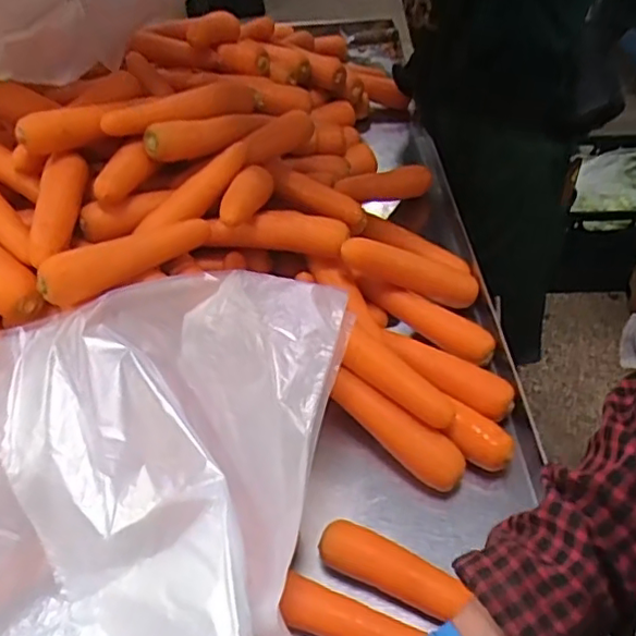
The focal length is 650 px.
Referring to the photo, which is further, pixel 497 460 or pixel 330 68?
pixel 330 68

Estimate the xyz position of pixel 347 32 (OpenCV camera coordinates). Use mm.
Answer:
(55, -521, 1179)

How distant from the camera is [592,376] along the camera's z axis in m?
1.675

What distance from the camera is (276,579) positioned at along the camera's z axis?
463mm

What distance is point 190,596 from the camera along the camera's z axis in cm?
47.0

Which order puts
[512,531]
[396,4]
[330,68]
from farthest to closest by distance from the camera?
[396,4], [330,68], [512,531]

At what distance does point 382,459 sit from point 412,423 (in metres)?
0.055

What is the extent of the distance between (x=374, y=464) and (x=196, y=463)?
18.1 centimetres

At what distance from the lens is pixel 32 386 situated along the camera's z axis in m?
0.554

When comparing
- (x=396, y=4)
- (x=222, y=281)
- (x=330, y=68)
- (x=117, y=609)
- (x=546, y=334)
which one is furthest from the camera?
(x=546, y=334)

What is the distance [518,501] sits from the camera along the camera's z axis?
0.587 metres

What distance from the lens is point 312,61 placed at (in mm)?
939

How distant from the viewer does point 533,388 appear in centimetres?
164.9

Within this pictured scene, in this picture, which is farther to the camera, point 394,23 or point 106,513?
point 394,23

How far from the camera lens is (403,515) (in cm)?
58.7

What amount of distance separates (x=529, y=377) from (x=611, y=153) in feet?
2.313

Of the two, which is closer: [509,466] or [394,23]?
[509,466]

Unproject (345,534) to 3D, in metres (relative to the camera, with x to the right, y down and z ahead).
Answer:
(0.023, 0.180, 0.540)

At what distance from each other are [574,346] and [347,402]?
1270 millimetres

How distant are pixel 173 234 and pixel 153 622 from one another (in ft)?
1.161

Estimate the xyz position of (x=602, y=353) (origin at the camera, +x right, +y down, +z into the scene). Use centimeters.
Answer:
(75.2, 9.3, 170.7)

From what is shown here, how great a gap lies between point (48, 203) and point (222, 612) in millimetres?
418

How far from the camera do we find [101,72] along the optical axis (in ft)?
2.530
